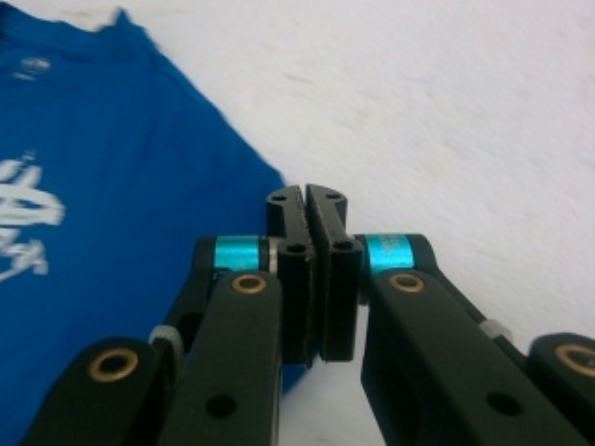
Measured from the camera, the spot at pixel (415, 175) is 15.9 centimetres away.
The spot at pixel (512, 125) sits 16.4 centimetres from the camera.
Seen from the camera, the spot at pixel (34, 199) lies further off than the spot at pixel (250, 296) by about 11.0 centimetres.
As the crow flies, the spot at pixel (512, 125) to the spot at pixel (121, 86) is 18.3 centimetres.
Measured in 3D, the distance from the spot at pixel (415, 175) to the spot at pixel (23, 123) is 20.5 centimetres.
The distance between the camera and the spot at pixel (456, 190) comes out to 15.3 centimetres.
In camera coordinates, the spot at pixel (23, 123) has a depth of 20.9 centimetres.
